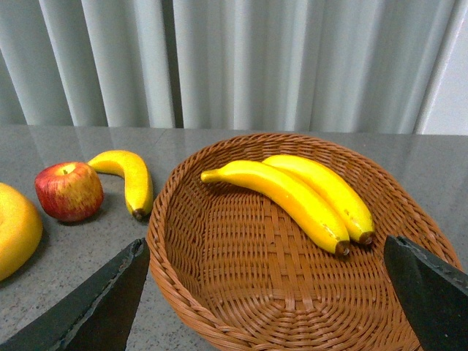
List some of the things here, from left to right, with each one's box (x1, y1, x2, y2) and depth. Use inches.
- yellow banana: [0, 183, 42, 281]; 11.7 in
- red apple: [34, 162, 104, 222]; 12.9 in
- yellow banana: [88, 150, 153, 221]; 16.4 in
- brown wicker basket: [147, 133, 461, 351]; 11.1 in
- yellow banana: [200, 160, 350, 257]; 12.2 in
- yellow banana: [263, 154, 374, 244]; 11.9 in

